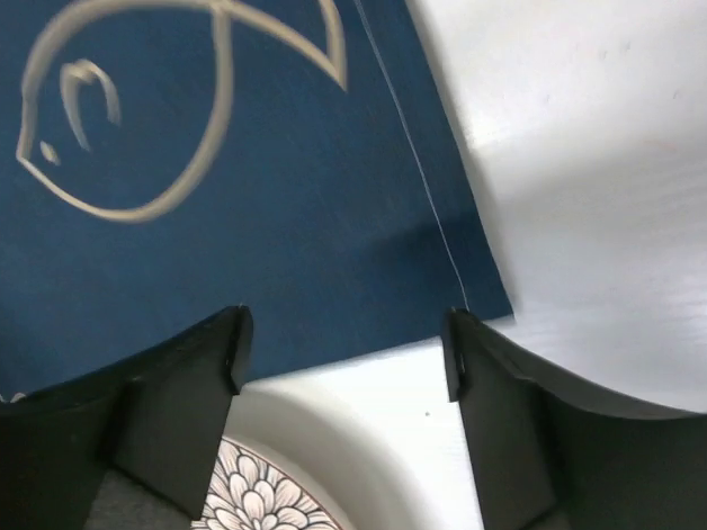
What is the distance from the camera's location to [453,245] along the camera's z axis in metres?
0.190

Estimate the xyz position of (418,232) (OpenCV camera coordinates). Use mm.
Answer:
(29, -14, 194)

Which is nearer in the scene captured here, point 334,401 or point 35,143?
point 334,401

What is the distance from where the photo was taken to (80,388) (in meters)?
0.082

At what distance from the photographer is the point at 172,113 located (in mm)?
229

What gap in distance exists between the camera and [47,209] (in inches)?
11.40

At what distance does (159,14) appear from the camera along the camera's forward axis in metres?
0.217

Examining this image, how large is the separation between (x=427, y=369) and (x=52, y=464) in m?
0.173

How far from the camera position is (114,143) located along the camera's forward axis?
0.823ft

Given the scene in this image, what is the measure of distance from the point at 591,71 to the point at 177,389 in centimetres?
16.7

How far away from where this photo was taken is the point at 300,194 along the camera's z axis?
213mm

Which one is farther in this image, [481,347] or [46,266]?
[46,266]

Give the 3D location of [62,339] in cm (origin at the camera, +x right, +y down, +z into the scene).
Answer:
(-21.1, 5.4, 32.2)

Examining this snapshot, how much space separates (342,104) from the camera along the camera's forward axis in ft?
0.631

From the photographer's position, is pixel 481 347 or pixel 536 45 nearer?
pixel 481 347

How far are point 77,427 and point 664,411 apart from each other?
0.292 ft

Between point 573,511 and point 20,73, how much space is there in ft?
1.123

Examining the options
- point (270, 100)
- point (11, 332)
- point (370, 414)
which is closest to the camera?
point (270, 100)

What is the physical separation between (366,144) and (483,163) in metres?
0.051

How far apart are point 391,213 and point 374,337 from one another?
63 mm

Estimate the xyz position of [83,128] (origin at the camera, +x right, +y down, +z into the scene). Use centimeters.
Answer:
(-15.7, -7.9, 25.7)

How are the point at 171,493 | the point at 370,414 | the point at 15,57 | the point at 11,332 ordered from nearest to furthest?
the point at 171,493, the point at 370,414, the point at 15,57, the point at 11,332

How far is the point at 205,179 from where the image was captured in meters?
0.232
